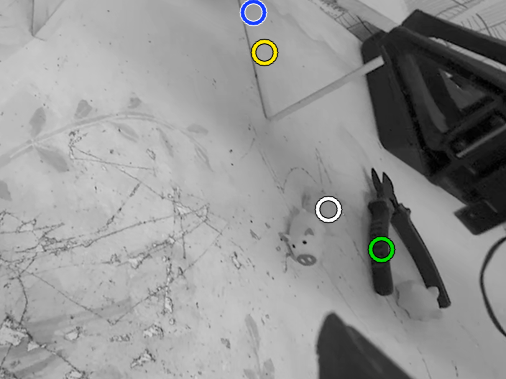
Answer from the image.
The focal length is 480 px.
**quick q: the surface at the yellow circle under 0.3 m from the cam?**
No

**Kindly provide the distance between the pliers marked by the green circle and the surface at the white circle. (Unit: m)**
Approximately 0.095 m.

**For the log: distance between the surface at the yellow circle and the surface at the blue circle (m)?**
Roughly 0.055 m in a straight line.

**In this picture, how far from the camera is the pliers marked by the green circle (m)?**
That's 0.606 m.

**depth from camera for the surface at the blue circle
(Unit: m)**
It's roughly 0.621 m from the lens.

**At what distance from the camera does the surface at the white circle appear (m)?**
About 0.541 m from the camera.

